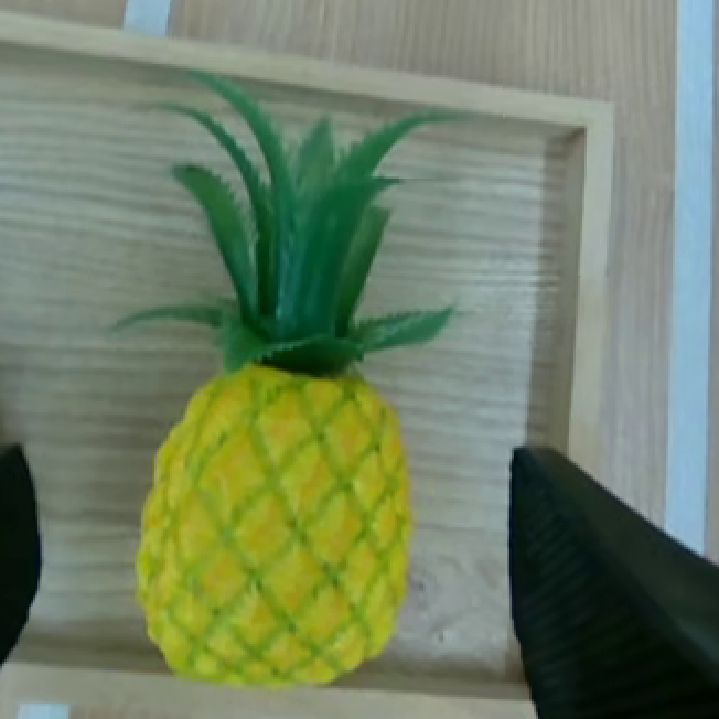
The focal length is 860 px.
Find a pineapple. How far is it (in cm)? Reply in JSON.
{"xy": [278, 514], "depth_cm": 16.2}
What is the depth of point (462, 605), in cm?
21.8
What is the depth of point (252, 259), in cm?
18.1
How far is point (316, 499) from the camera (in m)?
0.16
